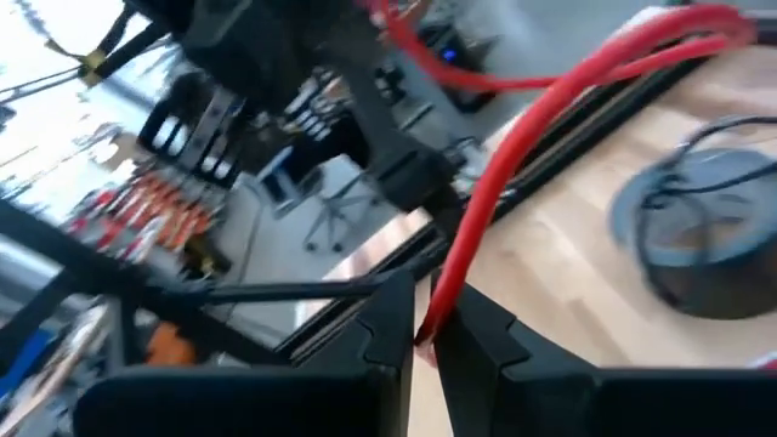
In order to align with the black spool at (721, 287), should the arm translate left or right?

right

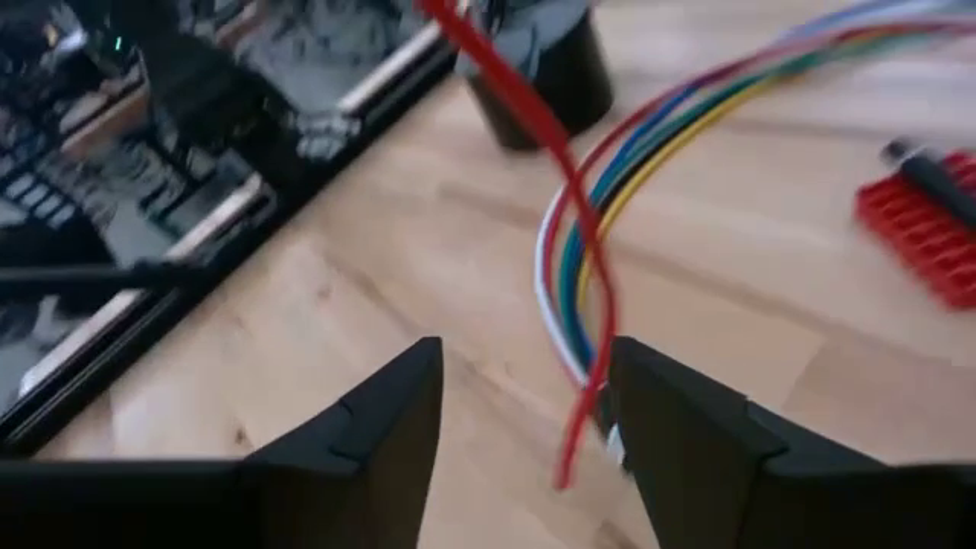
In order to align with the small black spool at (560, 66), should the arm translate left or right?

right

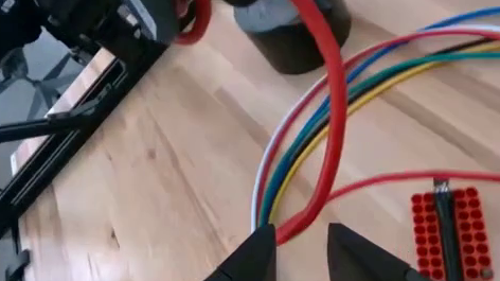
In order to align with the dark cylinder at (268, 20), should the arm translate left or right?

left

